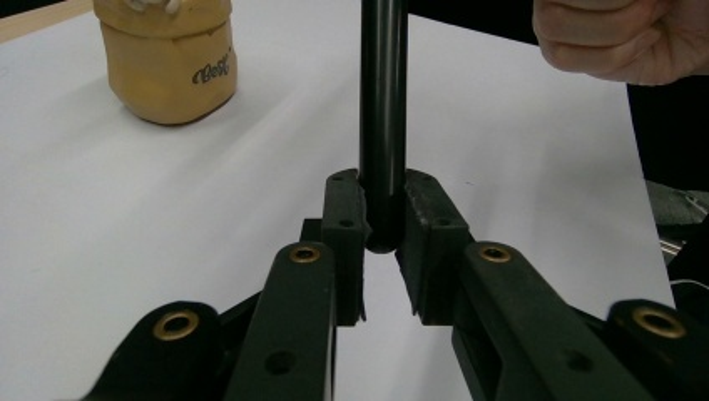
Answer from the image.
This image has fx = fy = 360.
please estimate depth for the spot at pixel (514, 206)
23.4cm

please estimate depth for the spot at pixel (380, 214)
10.2cm

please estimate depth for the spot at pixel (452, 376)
15.5cm

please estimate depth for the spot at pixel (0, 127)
22.5cm

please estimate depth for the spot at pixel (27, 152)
21.4cm

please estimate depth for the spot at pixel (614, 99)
36.4cm

